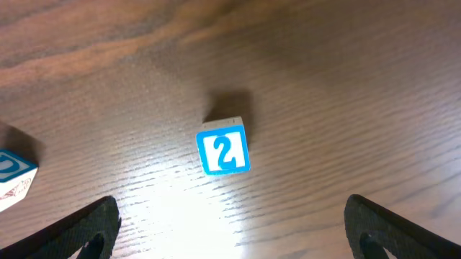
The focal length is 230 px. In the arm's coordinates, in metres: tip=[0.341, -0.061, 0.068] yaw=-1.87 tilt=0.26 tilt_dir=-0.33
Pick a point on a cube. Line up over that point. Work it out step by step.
Cube: at (221, 137)
Spot straight below the gripper: (228, 170)
Offset right in the image ≈ -0.003 m
Offset up in the image ≈ 0.021 m
Image right, in the arm's axes = (cos(yaw), sin(yaw)) = (cos(-1.87), sin(-1.87)) = (-0.295, -0.956)
Image up, in the arm's axes = (-sin(yaw), cos(yaw)) = (0.956, -0.295)
Move = offset right * image right + offset up * image up = -0.003 * (-0.295, -0.956) + 0.021 * (0.956, -0.295) = (0.021, -0.003) m
New position = tip + move = (0.341, -0.061) + (0.021, -0.003) = (0.362, -0.064) m
Length of the move = sqrt(0.021^2 + (-0.003)^2) = 0.021 m
Lined up before moving (within 0.02 m)? 0.021 >= 0.02, so no
